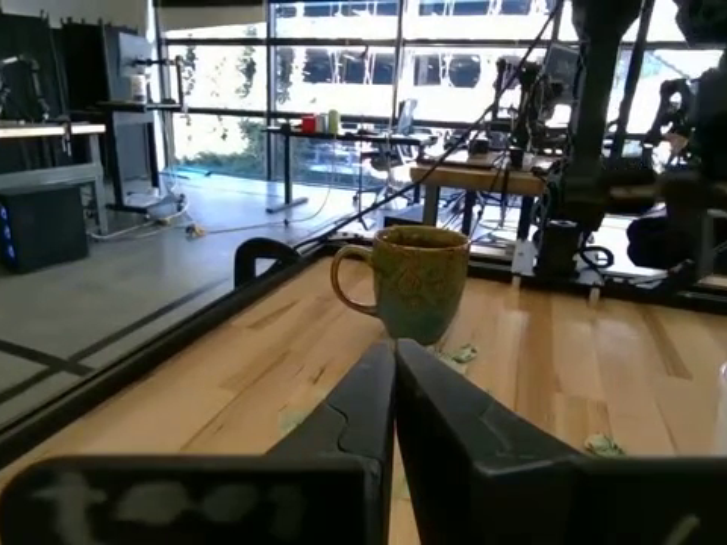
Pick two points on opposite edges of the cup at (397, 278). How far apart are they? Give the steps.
True size ≈ 12.1 cm
Edges: (387, 329), (408, 226)
Size in pixels = √((408 − 387)² + (329 − 226)²) = 105 px
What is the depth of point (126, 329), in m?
2.540
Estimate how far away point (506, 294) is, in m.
0.691
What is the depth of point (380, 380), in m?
0.083
